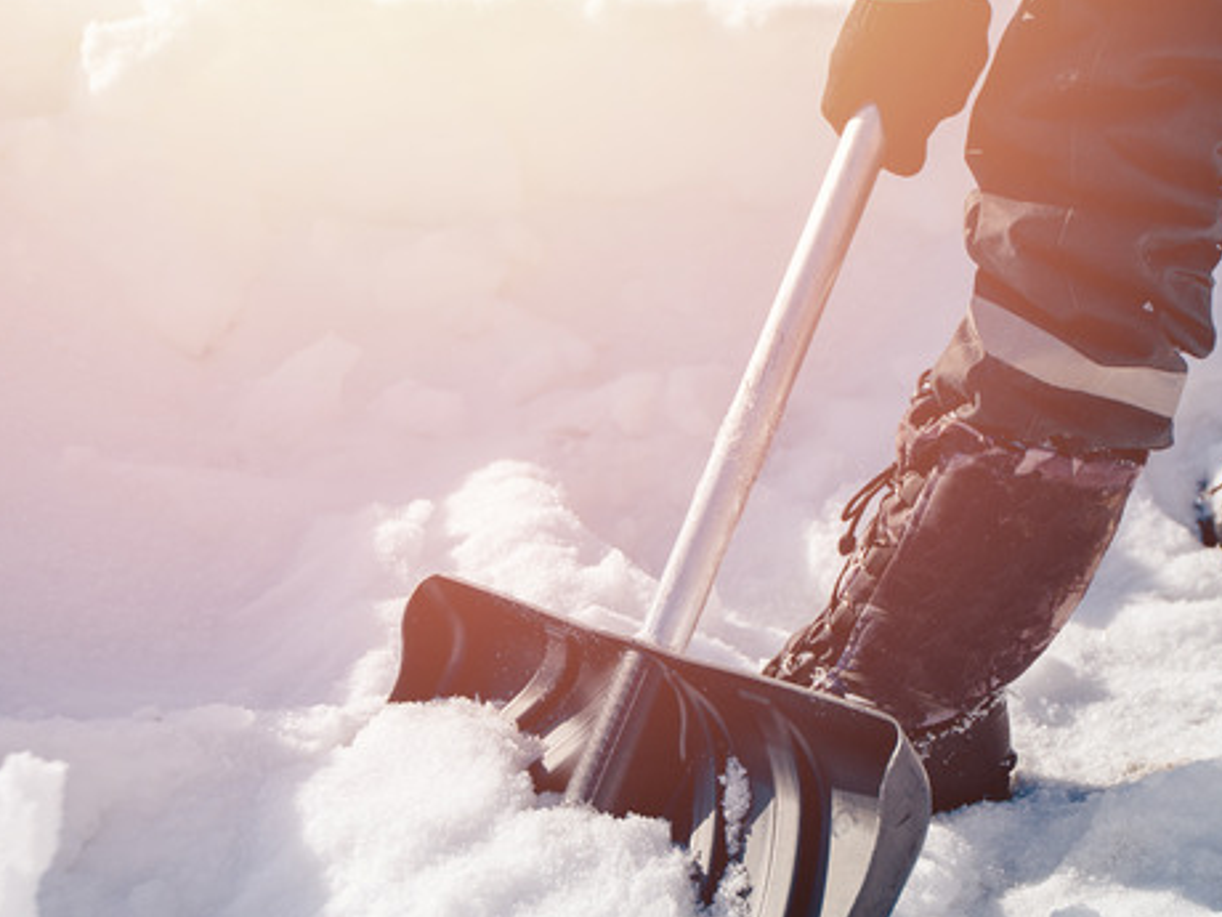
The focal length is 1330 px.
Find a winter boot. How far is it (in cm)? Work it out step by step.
Location: (957, 588)
Edge pixels: (899, 716), (1021, 450)
Apparent span = sqrt((1021 - 899)^2 + (716 - 450)^2) = 293 px
Physical span: about 24.4 cm
Depth = focal length * physical span / apparent span = 1330 * 24.4 / 293 = 110.8 cm
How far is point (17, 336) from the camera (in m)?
1.634
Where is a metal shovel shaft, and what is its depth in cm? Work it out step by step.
Location: (742, 442)
Edge pixels: (593, 804), (875, 112)
Apparent span = sqrt((875 - 593)^2 + (804 - 112)^2) = 747 px
Physical span: about 64.6 cm
Depth = focal length * physical span / apparent span = 1330 * 64.6 / 747 = 115.0 cm
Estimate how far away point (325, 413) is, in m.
1.684
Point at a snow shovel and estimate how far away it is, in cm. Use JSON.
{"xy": [702, 724], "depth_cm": 107.6}
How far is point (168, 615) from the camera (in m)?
1.398
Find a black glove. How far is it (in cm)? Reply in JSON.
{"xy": [907, 67], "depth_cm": 119.2}
